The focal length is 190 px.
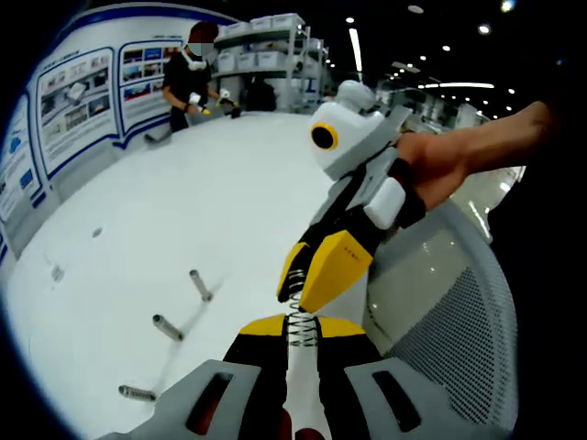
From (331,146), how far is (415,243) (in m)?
0.198

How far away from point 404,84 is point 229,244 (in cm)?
689.6

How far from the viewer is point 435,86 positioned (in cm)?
379.5

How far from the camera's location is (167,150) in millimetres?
713

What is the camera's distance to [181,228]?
0.336 metres

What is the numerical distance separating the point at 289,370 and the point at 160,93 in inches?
108.01

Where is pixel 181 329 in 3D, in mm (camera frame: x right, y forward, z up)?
(-150, 194, -137)

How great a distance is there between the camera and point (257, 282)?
266 millimetres

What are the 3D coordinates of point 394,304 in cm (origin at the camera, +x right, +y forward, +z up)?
(14.2, 23.9, -11.6)

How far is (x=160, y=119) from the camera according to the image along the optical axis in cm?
171.7

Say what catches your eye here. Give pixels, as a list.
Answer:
- spring (295, 307)

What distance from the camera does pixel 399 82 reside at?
4.236 metres

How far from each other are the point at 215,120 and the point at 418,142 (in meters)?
1.519

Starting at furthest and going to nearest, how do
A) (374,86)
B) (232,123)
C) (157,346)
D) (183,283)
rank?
(374,86)
(232,123)
(183,283)
(157,346)

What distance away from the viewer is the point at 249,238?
13.06 inches

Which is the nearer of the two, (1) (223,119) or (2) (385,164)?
(2) (385,164)

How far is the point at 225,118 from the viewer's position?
4.287 ft

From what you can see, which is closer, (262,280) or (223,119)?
(262,280)
